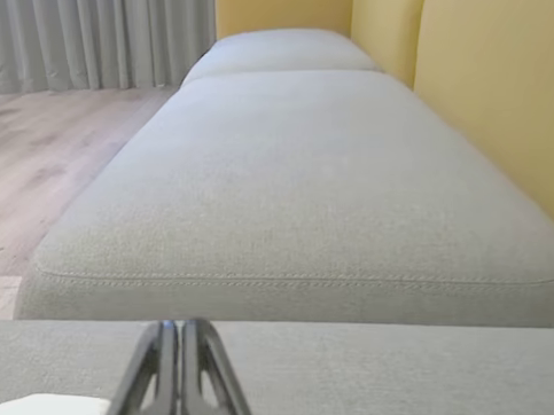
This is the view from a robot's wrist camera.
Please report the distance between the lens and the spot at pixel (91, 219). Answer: 0.591 metres.
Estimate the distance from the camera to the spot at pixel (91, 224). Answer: 0.580 metres.
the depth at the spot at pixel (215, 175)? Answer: 0.669 metres.
